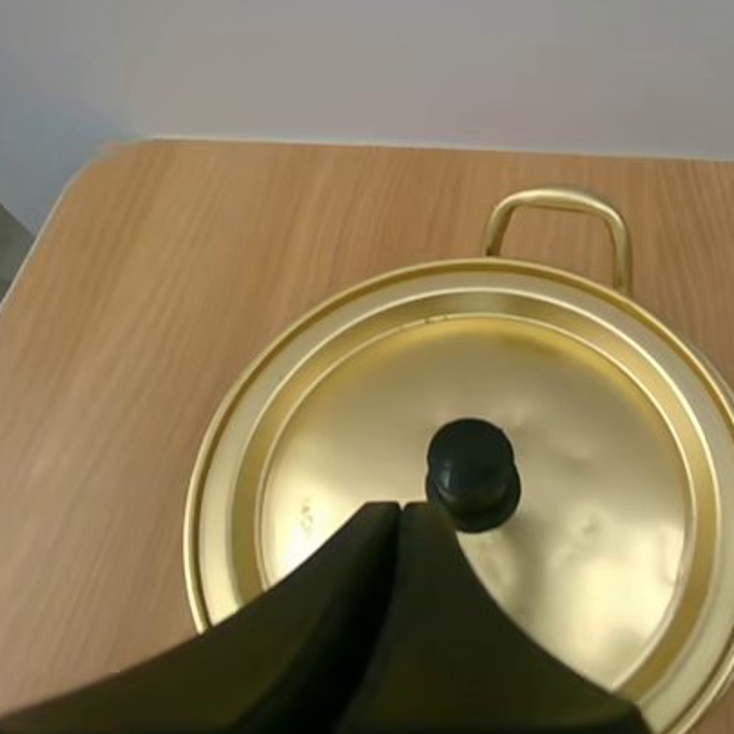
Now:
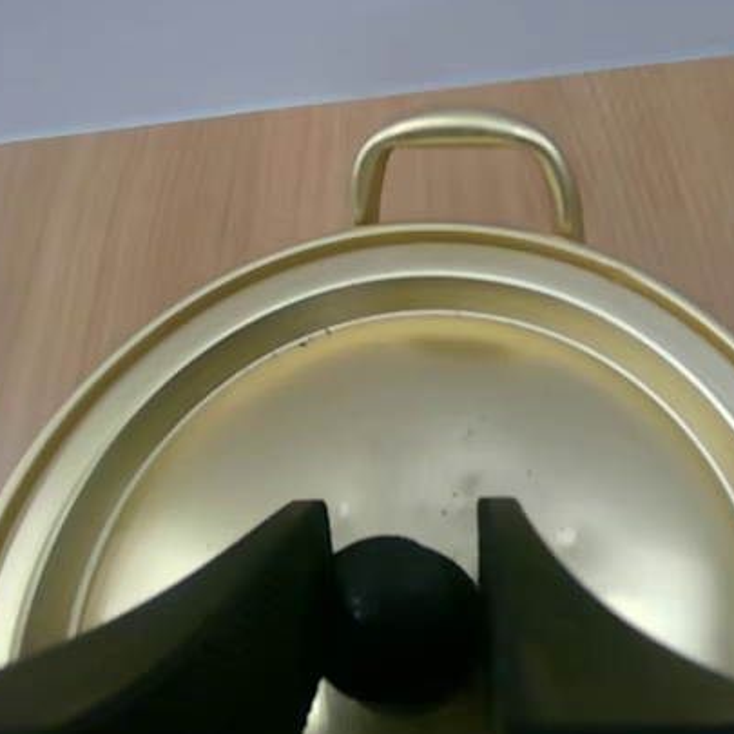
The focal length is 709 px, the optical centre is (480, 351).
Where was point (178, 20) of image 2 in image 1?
[428, 78]
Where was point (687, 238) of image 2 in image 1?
out of view
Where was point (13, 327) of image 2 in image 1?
[270, 274]
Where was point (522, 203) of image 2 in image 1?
[656, 248]
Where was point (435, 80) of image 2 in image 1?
[600, 148]
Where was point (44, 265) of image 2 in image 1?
[296, 234]
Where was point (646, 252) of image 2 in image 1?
out of view
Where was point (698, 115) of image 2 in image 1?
out of view
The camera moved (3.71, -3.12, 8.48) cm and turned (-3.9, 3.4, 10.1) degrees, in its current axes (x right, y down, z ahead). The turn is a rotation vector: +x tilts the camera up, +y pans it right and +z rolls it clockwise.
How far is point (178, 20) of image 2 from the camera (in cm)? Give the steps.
In image 1: (428, 78)
Lens distortion: small
With the camera's turn undone = (428, 78) rotated by (3.9, -3.4, -10.1) degrees = (330, 36)
Shift in x = 330 − 178 = 152 px
Pixels from centre = 330 − 480 = -150 px
Depth = (focal length × move right − pixels from centre × move ahead) / shift = (709 × 3.71 − (-150) × 8.48) / 152 = (2630.39 − (-1272)) / 152 = 3902.39 / 152 = 25.7 cm
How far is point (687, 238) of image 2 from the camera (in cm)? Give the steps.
In image 1: out of view, so can't triangulate
Depth by eye ≈ 23.6 cm
